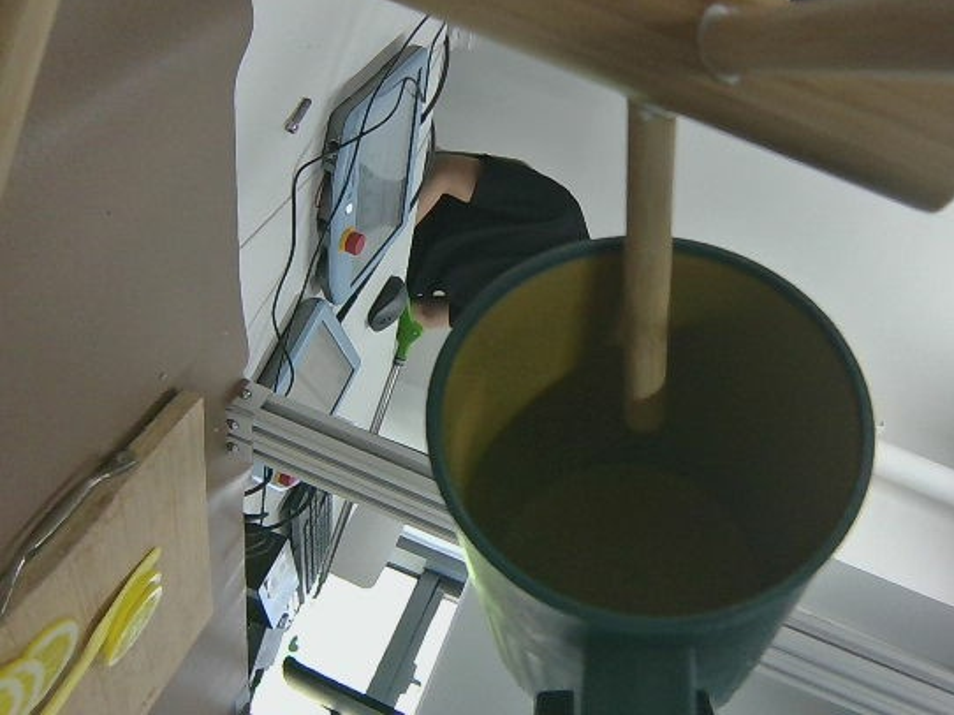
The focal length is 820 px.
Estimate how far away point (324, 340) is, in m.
1.096
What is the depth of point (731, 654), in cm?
14.0
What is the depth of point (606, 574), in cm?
19.6
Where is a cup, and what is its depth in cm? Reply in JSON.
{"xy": [643, 564], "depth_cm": 19.6}
